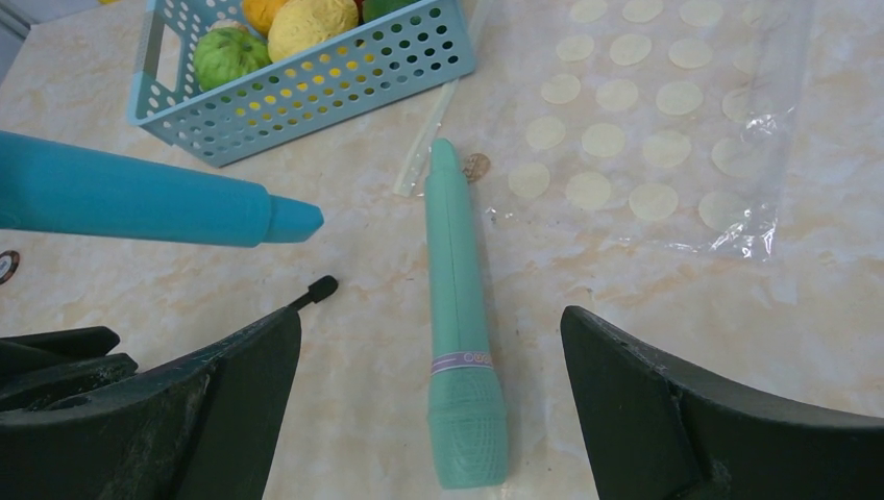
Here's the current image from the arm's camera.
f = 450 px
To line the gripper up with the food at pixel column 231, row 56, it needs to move 180 millimeters left.
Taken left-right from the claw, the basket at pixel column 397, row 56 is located 30 millimeters left.
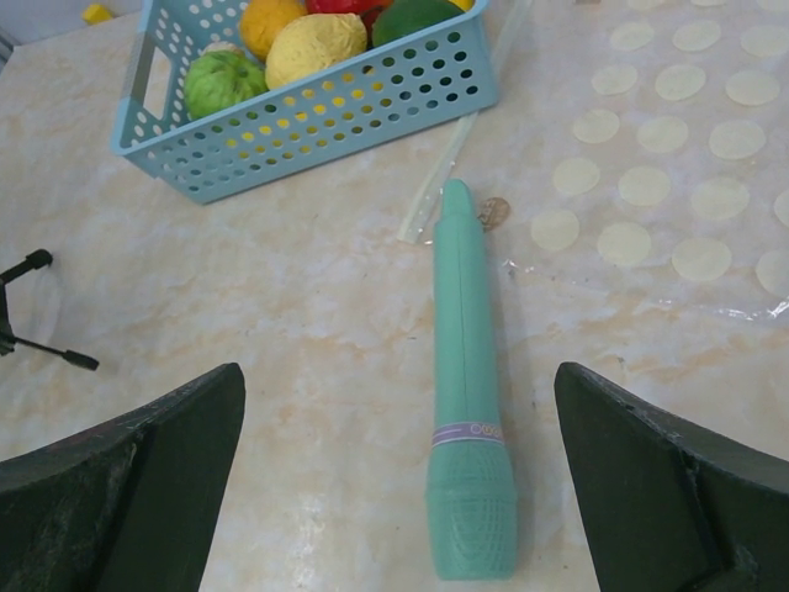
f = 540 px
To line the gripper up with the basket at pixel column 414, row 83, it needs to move 6 millimeters right.
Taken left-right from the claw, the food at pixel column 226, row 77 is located 144 millimeters left.
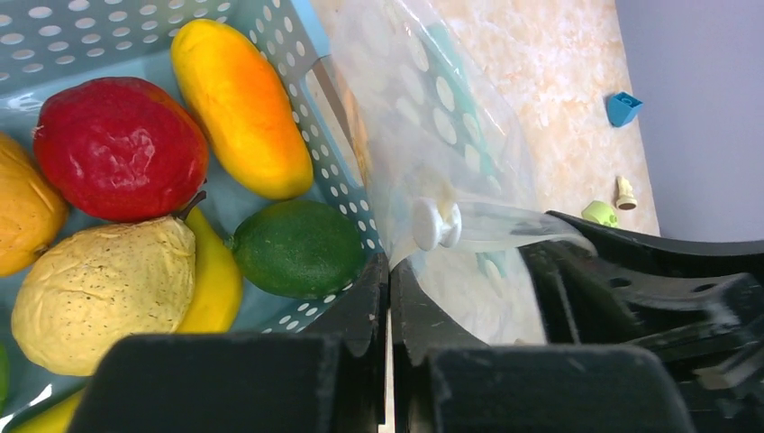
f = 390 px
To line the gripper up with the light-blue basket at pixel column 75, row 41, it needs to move 161 millimeters left.
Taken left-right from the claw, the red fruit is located 124 millimeters left.
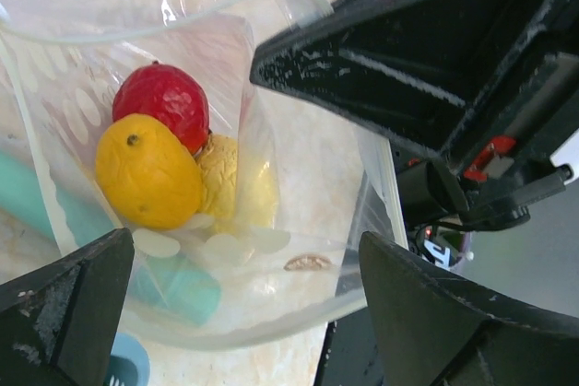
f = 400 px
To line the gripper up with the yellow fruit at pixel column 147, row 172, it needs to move 54 millimeters left.
